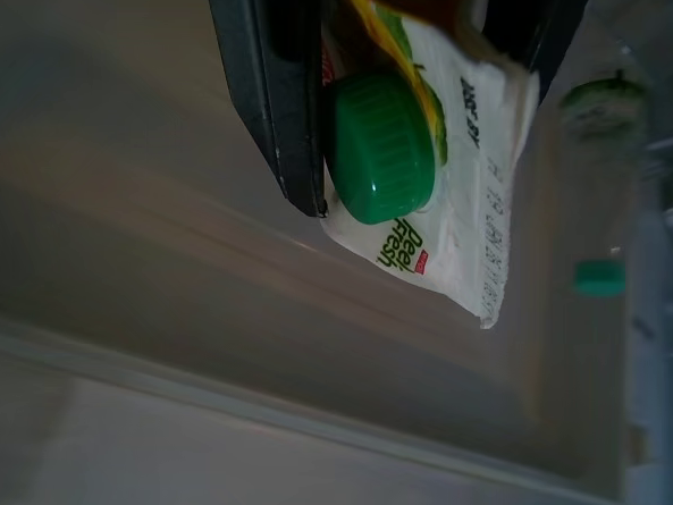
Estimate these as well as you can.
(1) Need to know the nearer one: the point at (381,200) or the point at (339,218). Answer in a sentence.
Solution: The point at (381,200) is nearer the lens.
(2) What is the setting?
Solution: A dimly lit, plain greyish-brown surface or bin
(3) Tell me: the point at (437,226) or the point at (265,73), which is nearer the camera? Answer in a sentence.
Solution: It looks like the point at (265,73) is nearer.
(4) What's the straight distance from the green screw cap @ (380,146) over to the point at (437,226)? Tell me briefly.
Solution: Estimated: 2.4 cm.
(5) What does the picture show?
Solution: A black gripper holds a white, green and yellow food pouch with a green screw cap above a dim, plain surface, with another green object blurred at the right.
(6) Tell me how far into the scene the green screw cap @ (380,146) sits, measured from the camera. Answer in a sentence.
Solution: The depth is 7.3 cm.
